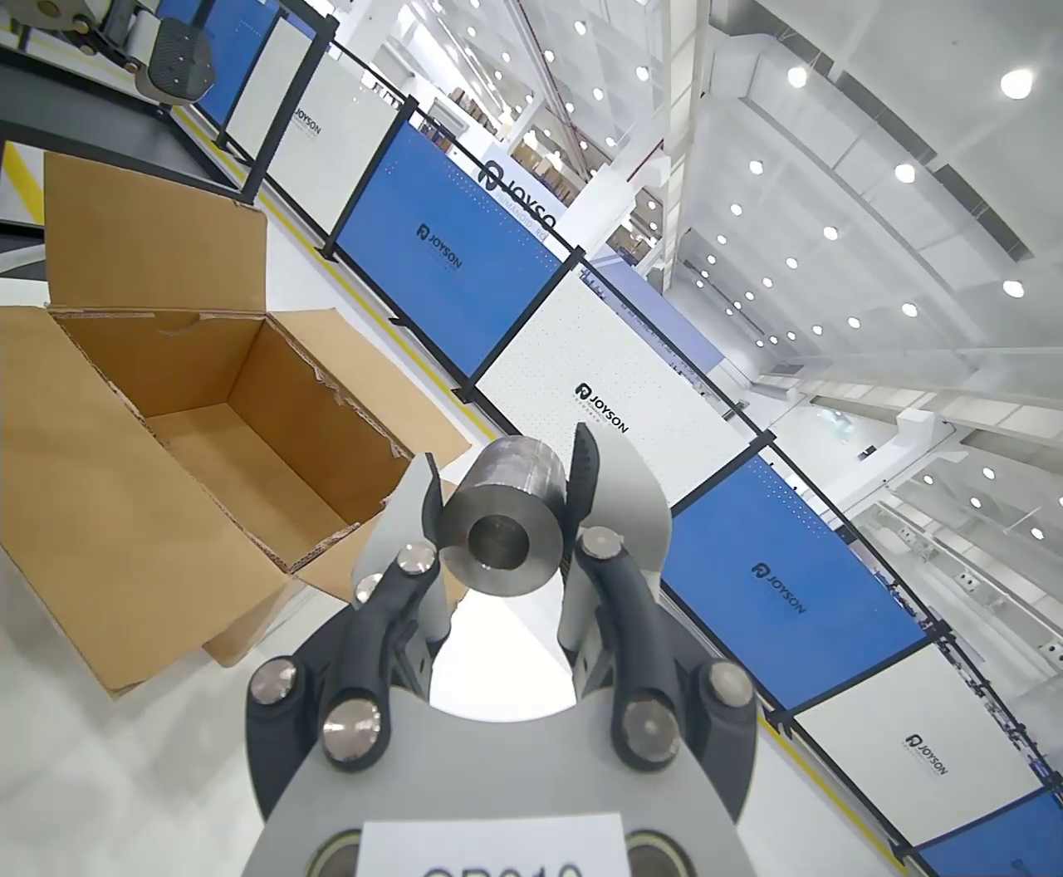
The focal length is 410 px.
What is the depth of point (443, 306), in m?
2.76
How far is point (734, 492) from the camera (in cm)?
234.4
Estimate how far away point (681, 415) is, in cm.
236.7
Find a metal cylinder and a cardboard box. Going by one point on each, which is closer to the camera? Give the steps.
Metal cylinder: at (500, 528), depth ≈ 11.5 cm
Cardboard box: at (193, 443), depth ≈ 47.1 cm
Compare the depths: 11.5 < 47.1
Closer to the camera: metal cylinder
